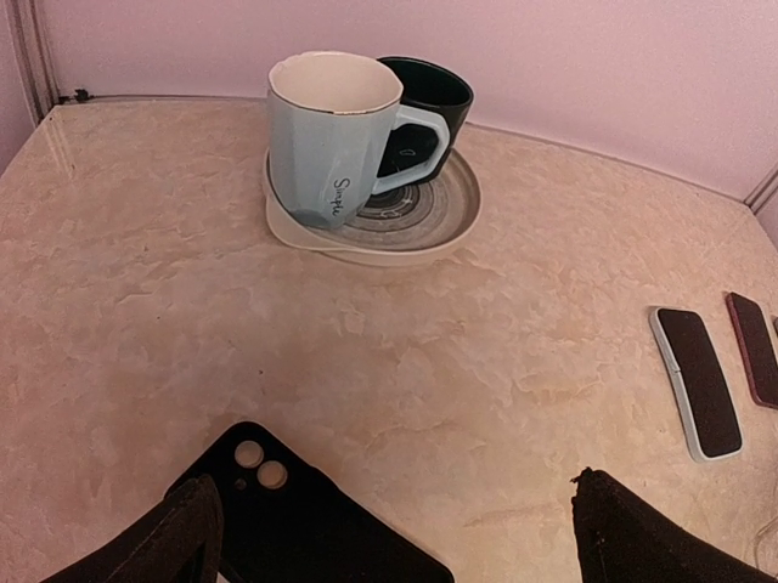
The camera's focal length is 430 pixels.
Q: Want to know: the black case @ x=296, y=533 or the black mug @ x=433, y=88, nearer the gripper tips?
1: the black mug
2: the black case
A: 2
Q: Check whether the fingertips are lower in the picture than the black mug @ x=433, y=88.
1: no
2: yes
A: 2
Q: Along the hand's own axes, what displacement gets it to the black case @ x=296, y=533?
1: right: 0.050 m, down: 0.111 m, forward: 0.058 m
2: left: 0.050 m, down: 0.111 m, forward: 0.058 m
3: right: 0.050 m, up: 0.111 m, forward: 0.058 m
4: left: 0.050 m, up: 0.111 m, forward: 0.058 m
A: 2
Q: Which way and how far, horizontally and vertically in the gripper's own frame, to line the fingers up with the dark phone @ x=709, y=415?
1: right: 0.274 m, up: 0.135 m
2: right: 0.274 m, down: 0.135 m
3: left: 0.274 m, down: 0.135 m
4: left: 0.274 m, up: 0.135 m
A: 2
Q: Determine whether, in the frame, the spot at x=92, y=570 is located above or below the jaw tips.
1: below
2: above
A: 1
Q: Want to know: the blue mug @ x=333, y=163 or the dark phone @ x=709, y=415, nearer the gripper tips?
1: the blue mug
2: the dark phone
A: 1
